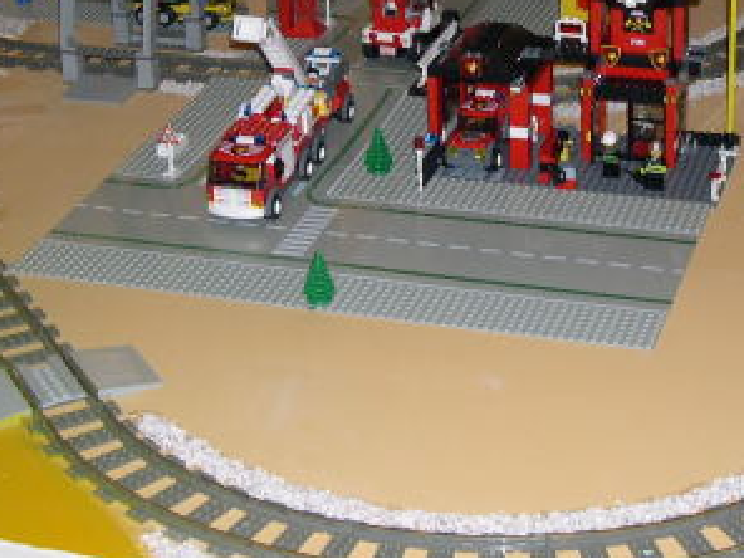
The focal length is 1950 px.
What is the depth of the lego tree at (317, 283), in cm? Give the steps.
Edges: (314, 253), (324, 308)
Physical size ≈ 4.2 cm
Size in the image = sqrt((324 - 314)^2 + (308 - 253)^2) = 56 px
Distance = focal length * physical size / size in the image = 1950 * 4.2 / 56 = 146.2 cm
